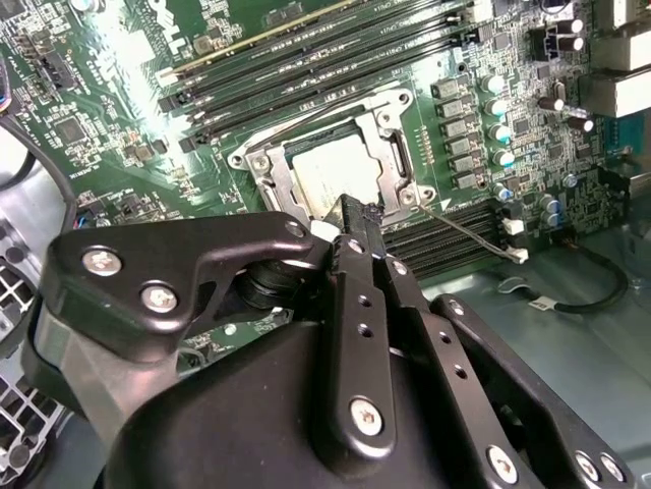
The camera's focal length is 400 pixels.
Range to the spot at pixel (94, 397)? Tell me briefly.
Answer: That's 0.06 metres.
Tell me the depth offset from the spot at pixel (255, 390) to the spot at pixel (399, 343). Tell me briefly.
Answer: That's about 0.04 metres.
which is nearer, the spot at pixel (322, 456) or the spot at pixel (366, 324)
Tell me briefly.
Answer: Closer: the spot at pixel (322, 456)
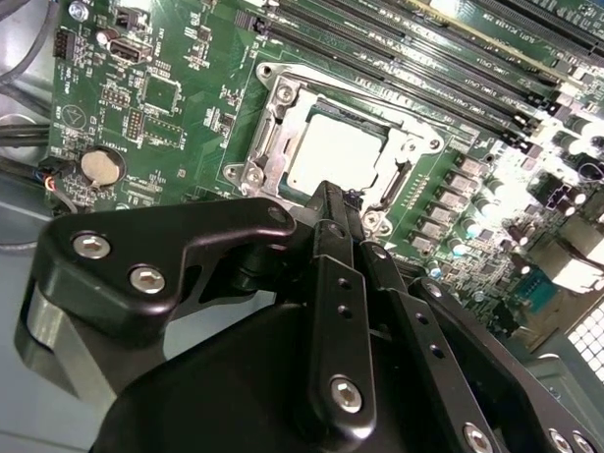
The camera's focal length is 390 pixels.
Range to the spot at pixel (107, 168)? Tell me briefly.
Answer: That's 0.21 metres.
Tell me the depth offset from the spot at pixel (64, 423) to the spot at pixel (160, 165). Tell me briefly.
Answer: That's about 0.07 metres.
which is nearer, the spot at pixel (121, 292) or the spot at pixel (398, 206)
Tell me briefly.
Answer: Closer: the spot at pixel (121, 292)
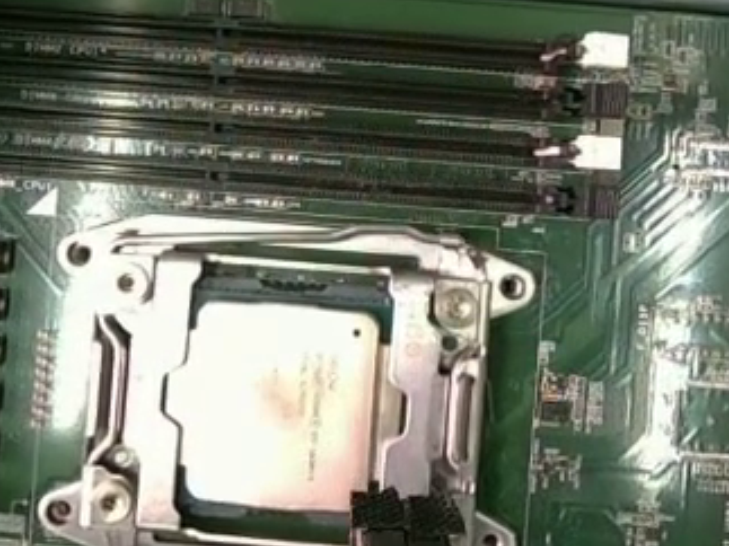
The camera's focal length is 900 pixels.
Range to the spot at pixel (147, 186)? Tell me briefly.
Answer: That's 0.19 metres.
